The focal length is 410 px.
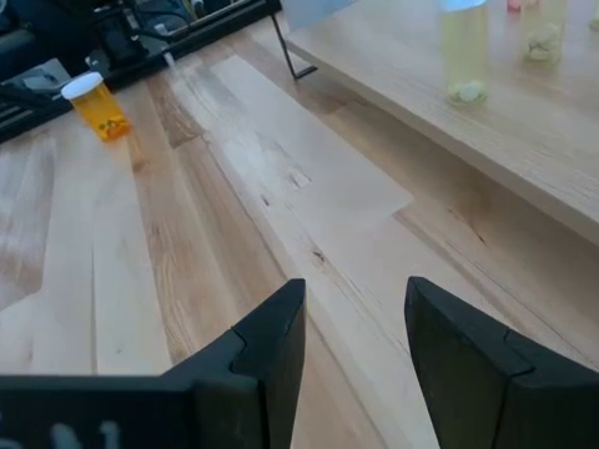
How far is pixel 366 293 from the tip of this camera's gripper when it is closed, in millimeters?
113

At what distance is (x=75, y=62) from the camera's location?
0.926 m

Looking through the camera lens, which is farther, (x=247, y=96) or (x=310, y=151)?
(x=247, y=96)

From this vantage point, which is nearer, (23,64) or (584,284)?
(584,284)

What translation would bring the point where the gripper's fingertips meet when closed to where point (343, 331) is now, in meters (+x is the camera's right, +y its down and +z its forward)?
(0.008, 0.036, 0.097)

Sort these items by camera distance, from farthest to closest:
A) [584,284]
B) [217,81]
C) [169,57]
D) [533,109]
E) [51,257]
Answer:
[169,57] → [217,81] → [51,257] → [533,109] → [584,284]

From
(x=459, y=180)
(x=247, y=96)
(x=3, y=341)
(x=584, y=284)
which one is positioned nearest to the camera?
(x=584, y=284)

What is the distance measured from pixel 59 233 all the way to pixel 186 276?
0.558ft

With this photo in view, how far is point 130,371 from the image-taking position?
232 mm

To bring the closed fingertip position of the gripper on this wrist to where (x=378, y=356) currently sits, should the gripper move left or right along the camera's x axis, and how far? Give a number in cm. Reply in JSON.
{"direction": "right", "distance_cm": 2.3}

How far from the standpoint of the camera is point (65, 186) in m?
0.437

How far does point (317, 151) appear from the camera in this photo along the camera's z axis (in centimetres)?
33.3

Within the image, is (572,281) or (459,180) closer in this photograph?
(572,281)

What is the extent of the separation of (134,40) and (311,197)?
49.2 centimetres

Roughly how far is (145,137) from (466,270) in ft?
1.260

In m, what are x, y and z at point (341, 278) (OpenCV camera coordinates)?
(0.024, 0.031, 0.231)

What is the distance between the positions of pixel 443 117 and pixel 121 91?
54.2cm

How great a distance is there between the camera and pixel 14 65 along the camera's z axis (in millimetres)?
899

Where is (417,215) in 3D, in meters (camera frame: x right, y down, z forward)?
(0.073, -0.006, 0.247)

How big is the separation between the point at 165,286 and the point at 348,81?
202 mm

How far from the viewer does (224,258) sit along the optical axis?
0.275 m

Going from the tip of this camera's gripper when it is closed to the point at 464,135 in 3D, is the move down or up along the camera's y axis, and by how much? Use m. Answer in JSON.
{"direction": "up", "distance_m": 0.067}

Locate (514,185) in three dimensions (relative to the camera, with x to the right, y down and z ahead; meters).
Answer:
(0.102, -0.019, 0.186)

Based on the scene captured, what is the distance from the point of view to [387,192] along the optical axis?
270 millimetres

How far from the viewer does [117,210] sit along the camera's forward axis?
1.202 ft

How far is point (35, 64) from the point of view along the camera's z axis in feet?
2.998

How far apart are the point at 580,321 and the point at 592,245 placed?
1.81 inches
